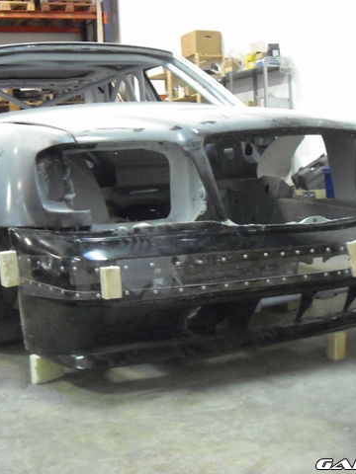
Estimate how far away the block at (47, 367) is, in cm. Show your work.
Opposite edges: (29, 371), (66, 371)
Physical size ≈ 10.5 cm
Size in pixels = 66 − 29 = 37 px
Focal length ≈ 680 px
Distance from the camera = focal length × physical size ÷ size in pixels = 680 × 10.5 ÷ 37 = 193.0 cm
